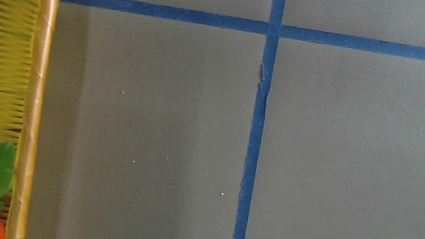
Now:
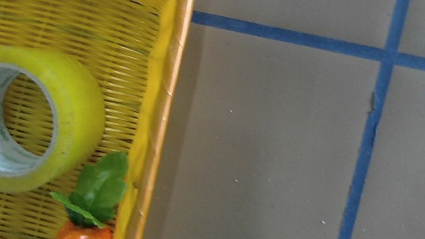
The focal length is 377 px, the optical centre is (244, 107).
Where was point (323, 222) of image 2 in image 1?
[222, 194]
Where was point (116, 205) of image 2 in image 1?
[4, 196]
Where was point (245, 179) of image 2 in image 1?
[144, 159]
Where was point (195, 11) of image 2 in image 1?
out of view
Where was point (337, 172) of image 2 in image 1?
[233, 145]
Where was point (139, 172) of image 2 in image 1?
[17, 159]
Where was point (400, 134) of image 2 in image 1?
[290, 103]
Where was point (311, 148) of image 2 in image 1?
[206, 123]
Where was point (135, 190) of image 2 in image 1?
[16, 177]
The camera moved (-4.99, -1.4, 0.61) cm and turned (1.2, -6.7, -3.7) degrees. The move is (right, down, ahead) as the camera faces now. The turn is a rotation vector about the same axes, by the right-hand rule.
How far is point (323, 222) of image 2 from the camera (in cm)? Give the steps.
In image 1: (222, 194)
Lens distortion: small
Without the rotation = (222, 194) rotated by (-1.2, 6.7, 3.7) degrees = (260, 202)
Parallax in x = 260 - 323 = -63 px
Pixels from centre = 260 - 244 = 16 px
Depth = (focal length · move right - pixels from centre · move ahead) / parallax = (377 · (-4.99) - 16 · 0.61) / (-63) = (-1881.23 - 9.76) / (-63) = -1890.99 / (-63) = 30.0 cm
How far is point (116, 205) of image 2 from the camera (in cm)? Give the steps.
In image 1: (4, 196)
Lens distortion: small
Without the rotation = (4, 196) rotated by (-1.2, 6.7, 3.7) degrees = (56, 185)
Parallax in x = 56 - 116 = -60 px
Pixels from centre = 56 - 244 = -188 px
Depth = (focal length · move right - pixels from centre · move ahead) / parallax = (377 · (-4.99) - (-188) · 0.61) / (-60) = (-1881.23 - (-114.68)) / (-60) = -1766.55 / (-60) = 29.4 cm
